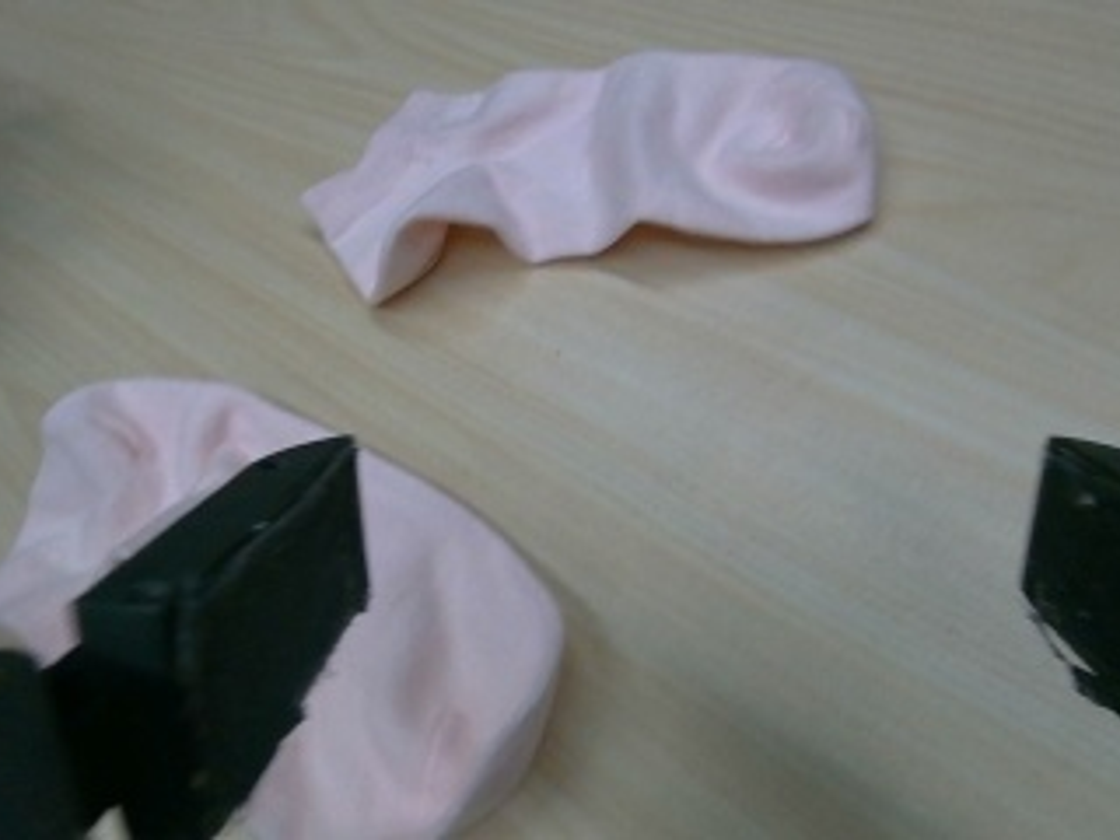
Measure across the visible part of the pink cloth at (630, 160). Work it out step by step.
Real size ≈ 17.7 cm
Edge pixels: (310, 207), (874, 125)
Size in pixels = √((874 - 310)² + (207 - 125)²) = 570 px
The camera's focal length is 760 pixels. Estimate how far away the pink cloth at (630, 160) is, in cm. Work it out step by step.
Depth = focal length × real size / size in pixels = 760 × 17.7 / 570 = 23.6 cm
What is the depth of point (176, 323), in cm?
23.8
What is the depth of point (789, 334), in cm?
19.7
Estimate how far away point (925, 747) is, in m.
0.145
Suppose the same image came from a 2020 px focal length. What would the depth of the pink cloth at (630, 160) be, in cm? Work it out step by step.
Depth = focal length × real size / size in pixels = 2020 × 17.7 / 570 = 62.7 cm
